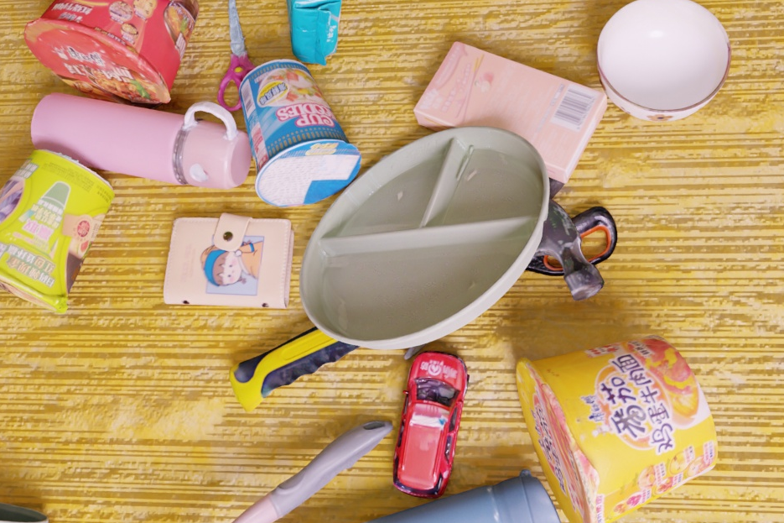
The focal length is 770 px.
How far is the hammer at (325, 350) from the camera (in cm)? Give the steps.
Edge pixels: (233, 369), (617, 239)
Real size across the view ≈ 34.7 cm
Size in pixels = √((617 − 233)² + (369 − 239)²) = 405 px
Distance = focal length × real size / size in pixels = 770 × 34.7 / 405 = 66.0 cm
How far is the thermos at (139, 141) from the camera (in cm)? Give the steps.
Edge pixels: (29, 130), (251, 149)
Real size across the view ≈ 20.8 cm
Size in pixels = √((251 − 29)² + (149 − 130)²) = 223 px
Distance = focal length × real size / size in pixels = 770 × 20.8 / 223 = 71.8 cm
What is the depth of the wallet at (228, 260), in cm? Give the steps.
Edge pixels: (166, 262), (291, 262)
Real size across the view ≈ 11.5 cm
Size in pixels = 291 − 166 = 125 px
Distance = focal length × real size / size in pixels = 770 × 11.5 / 125 = 70.8 cm
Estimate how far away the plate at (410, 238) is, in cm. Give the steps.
Edge pixels: (314, 323), (539, 153)
Real size across the view ≈ 23.3 cm
Size in pixels = √((539 − 314)² + (323 − 153)²) = 282 px
Distance = focal length × real size / size in pixels = 770 × 23.3 / 282 = 63.6 cm
